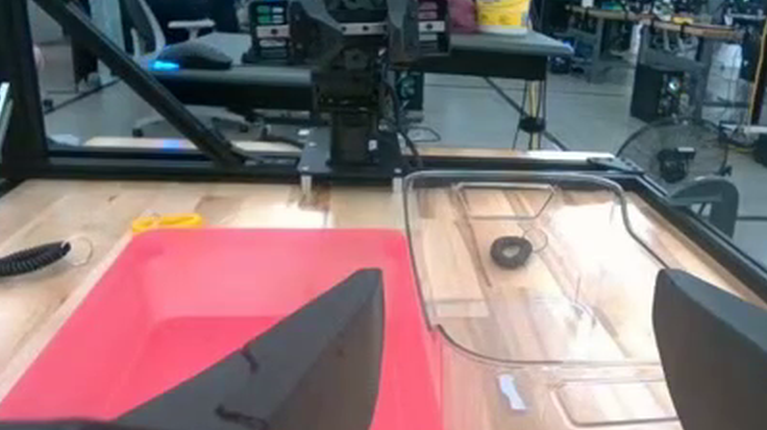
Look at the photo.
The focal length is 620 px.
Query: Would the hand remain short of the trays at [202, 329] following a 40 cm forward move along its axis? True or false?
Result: false
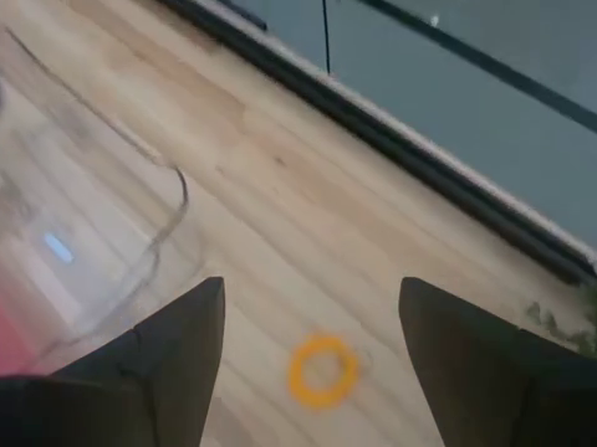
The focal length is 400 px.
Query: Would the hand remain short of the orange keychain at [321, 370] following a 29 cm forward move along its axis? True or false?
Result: false
